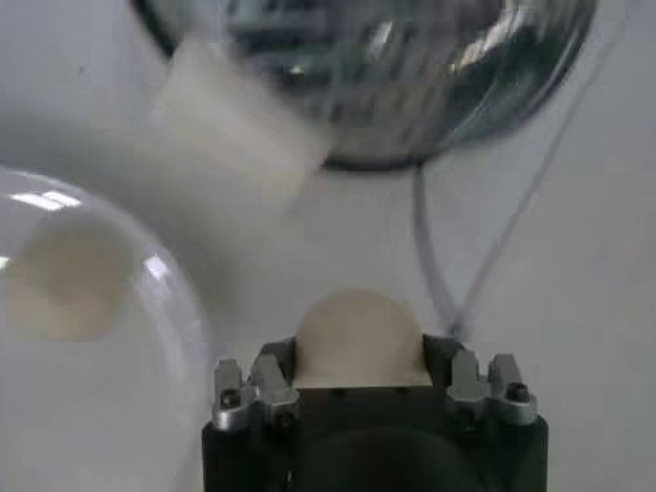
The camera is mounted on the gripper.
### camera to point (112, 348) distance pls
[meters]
It's 0.383 m away.

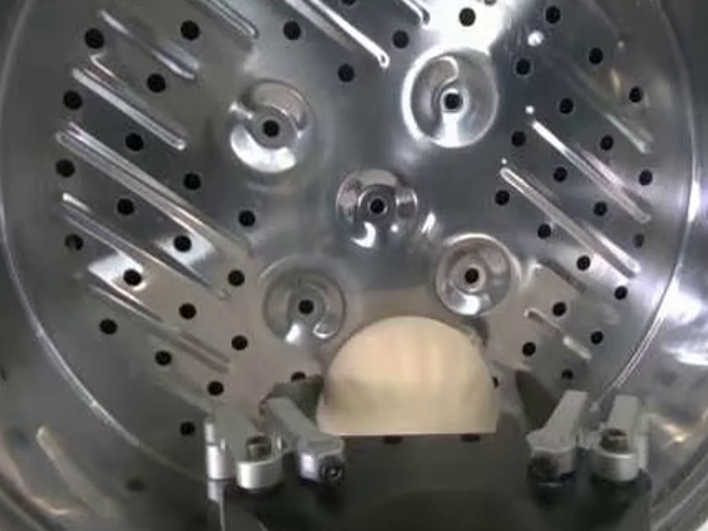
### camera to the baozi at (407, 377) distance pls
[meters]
It's 0.233 m away.

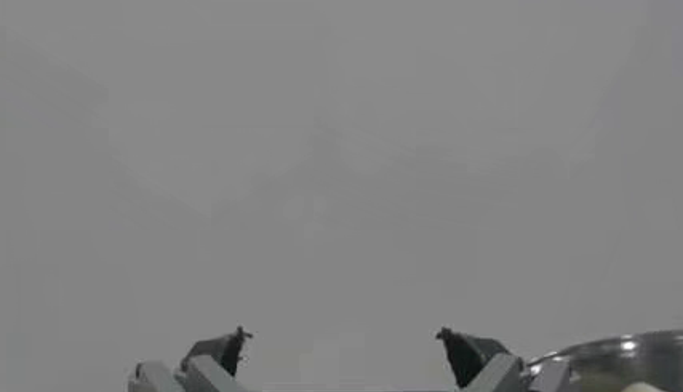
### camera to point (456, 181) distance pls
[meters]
It's 0.665 m away.

